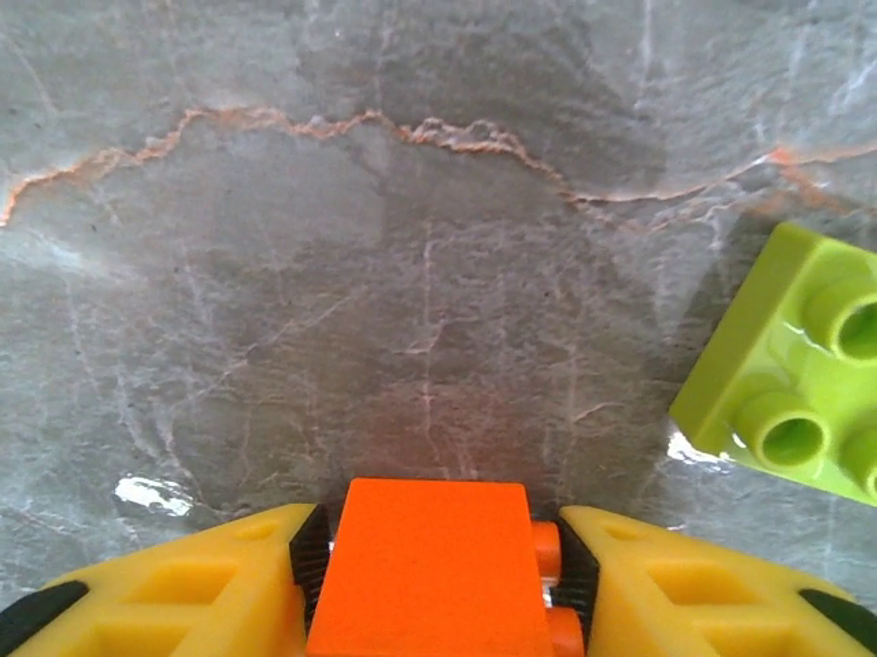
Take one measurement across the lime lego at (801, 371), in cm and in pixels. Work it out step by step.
Actual size: about 3.0 cm
Endpoints: (768, 473), (843, 243)
Apparent size = sqrt((843 - 768)^2 + (473 - 243)^2) = 242 px
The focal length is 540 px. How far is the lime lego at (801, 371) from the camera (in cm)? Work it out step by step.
Distance from the camera = focal length * actual size / apparent size = 540 * 3.0 / 242 = 6.7 cm
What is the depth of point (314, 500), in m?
0.092
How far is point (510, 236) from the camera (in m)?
0.073
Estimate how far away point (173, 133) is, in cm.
6.9
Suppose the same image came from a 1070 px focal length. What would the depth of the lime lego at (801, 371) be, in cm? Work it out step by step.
Distance from the camera = focal length * actual size / apparent size = 1070 * 3.0 / 242 = 13.3 cm
